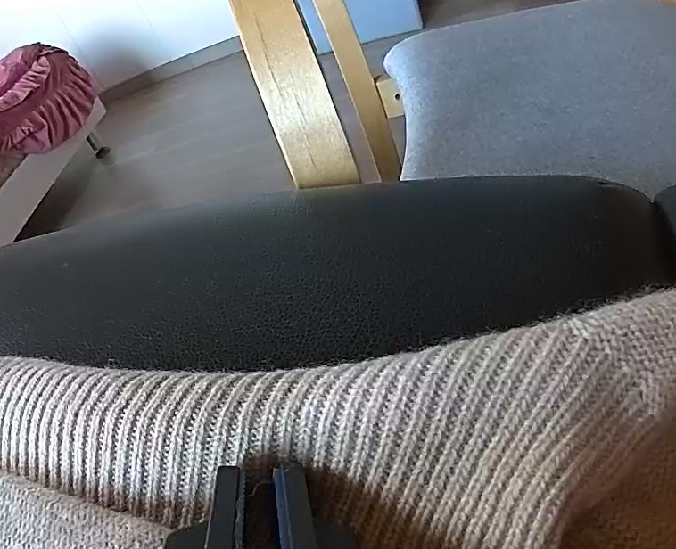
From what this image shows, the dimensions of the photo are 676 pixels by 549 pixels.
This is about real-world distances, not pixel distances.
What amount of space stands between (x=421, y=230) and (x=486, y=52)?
355 mm

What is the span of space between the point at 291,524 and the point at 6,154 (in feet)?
5.233

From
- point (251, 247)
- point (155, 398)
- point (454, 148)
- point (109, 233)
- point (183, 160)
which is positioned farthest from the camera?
point (183, 160)

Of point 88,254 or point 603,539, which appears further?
point 88,254

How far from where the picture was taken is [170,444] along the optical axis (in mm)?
127

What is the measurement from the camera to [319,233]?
0.694 feet

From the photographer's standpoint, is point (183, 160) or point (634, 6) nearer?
point (634, 6)

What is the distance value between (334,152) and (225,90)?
185.2 centimetres

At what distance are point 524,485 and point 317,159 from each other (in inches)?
7.62

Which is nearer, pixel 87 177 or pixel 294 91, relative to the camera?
pixel 294 91

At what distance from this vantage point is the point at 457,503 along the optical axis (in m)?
0.107

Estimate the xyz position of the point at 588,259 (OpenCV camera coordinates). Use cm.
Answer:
(8.2, -0.7, 16.6)

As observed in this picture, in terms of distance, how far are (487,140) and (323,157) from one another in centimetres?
15.9

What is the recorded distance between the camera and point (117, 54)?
2265 mm

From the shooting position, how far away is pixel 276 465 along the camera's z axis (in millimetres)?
119

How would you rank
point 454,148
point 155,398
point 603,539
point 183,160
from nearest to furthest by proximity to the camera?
point 603,539 < point 155,398 < point 454,148 < point 183,160

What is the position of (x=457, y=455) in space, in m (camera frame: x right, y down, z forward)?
(0.026, 0.037, 0.110)

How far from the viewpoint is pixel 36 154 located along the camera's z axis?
1456mm

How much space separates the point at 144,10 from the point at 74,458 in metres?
2.453

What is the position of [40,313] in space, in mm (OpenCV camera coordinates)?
(-146, 17, 241)

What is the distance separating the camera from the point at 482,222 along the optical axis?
18.9 cm

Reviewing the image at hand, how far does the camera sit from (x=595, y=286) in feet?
0.520

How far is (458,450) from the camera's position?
11.0 cm
